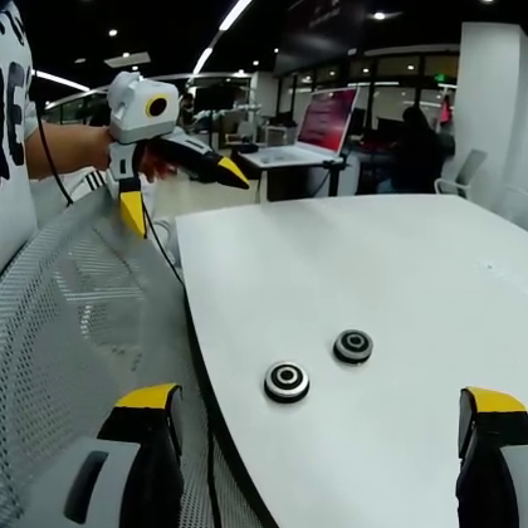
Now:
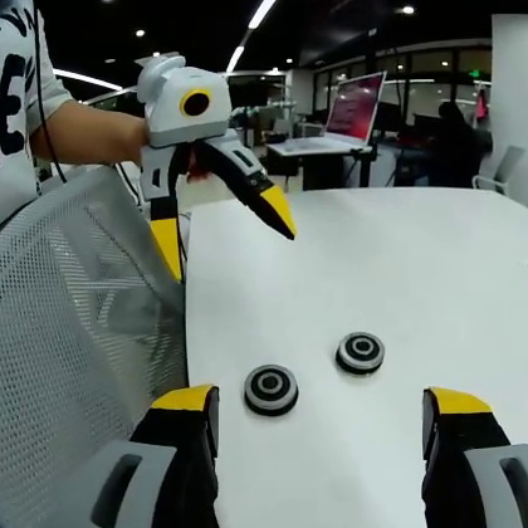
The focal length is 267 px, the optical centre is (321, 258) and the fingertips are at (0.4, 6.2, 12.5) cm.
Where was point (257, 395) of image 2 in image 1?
[276, 385]
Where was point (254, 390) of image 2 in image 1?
[274, 381]
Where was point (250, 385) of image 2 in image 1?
[270, 377]
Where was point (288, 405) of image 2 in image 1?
[302, 393]
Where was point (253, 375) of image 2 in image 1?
[272, 369]
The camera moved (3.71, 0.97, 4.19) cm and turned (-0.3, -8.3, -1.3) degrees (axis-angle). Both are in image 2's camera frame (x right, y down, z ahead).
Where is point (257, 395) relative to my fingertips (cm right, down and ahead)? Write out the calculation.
In image 1: (276, 385)
Lens distortion: large, but it mostly cancels out here
With the camera's turn undone = (276, 385) rotated by (0.3, 8.3, 1.3) degrees = (312, 381)
Parallax in x = 312 - 257 = 55 px
Pixels from centre = 312 - 321 = -9 px
Depth = (focal length * move right - pixels from centre * move ahead) / parallax = (267 * 3.71 - (-9) * 4.19) / 55 = (990.57 - (-37.71)) / 55 = 1028.28 / 55 = 18.7 cm
Right of the camera: about -5.1 cm
Down from the camera: about 10.8 cm
Offset = (right, down, depth) - fingertips = (-5.1, 10.8, 18.7) - (0.4, 6.2, 12.5) = (-5.5, 4.6, 6.2) cm
Between the fingers? no
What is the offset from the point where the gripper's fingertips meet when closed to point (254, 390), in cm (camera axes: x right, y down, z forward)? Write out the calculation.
In image 1: (274, 381)
Lens distortion: large, but it mostly cancels out here
With the camera's turn undone = (274, 381) rotated by (0.3, 8.3, 1.3) degrees = (311, 377)
Parallax in x = 311 - 254 = 57 px
Pixels from centre = 311 - 321 = -10 px
Depth = (focal length * move right - pixels from centre * move ahead) / parallax = (267 * 3.71 - (-10) * 4.19) / 57 = (990.57 - (-41.9)) / 57 = 1032.47 / 57 = 18.1 cm
Right of the camera: about -5.1 cm
Down from the camera: about 10.0 cm
Offset = (right, down, depth) - fingertips = (-5.1, 10.0, 18.1) - (0.4, 6.2, 12.5) = (-5.5, 3.8, 5.6) cm
Between the fingers? no
